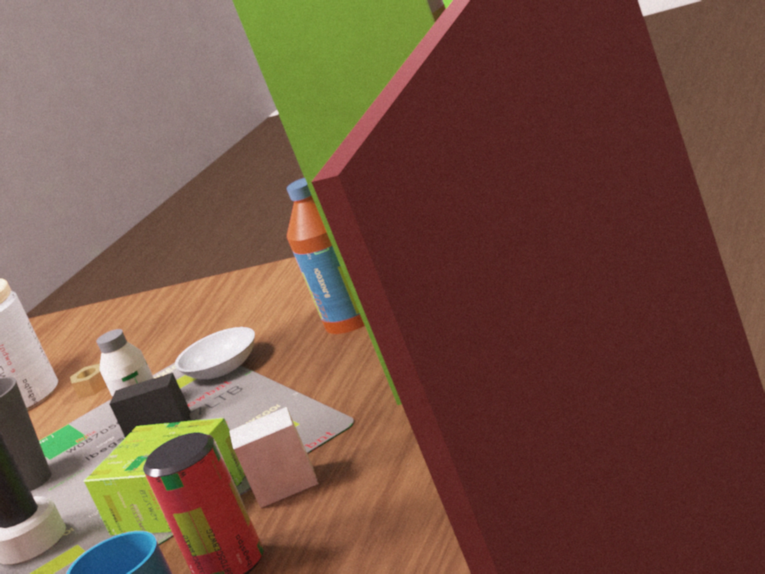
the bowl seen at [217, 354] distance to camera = 203 centimeters
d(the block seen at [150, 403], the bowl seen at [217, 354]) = 16 centimeters
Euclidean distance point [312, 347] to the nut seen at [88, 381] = 29 centimeters
